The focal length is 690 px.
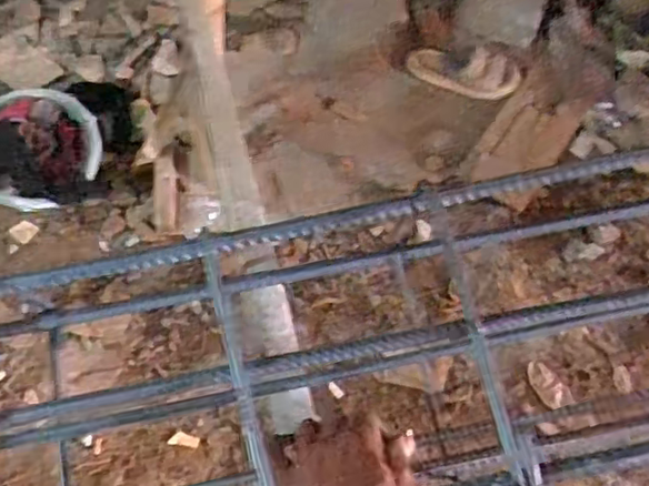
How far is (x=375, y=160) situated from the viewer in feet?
4.983

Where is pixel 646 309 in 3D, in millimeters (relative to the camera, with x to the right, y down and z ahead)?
(654, 134, 1406)

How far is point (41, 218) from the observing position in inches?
57.22

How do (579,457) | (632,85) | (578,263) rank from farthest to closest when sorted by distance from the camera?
(632,85) → (578,263) → (579,457)

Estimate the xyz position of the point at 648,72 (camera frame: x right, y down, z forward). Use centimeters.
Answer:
(72.5, -38.2, 154.7)

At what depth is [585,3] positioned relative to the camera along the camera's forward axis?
167.2 centimetres

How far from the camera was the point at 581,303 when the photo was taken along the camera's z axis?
1.465 meters

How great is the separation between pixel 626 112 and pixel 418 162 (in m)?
0.525

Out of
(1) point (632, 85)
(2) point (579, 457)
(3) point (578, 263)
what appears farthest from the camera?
(1) point (632, 85)

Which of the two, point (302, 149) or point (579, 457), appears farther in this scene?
point (302, 149)

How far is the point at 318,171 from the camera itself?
1.526 metres

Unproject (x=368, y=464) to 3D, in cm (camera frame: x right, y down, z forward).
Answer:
(3.0, 15.3, 47.8)

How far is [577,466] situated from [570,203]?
1.950 ft

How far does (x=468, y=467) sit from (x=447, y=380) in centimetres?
85.8

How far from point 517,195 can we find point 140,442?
3.020 ft

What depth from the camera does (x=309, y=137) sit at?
155.1 centimetres

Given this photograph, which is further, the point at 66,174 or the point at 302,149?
the point at 302,149

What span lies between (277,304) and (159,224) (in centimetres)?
87.9

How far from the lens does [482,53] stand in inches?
64.05

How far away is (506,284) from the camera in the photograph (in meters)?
1.407

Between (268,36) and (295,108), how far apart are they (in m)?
0.209

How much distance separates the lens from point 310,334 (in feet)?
4.653
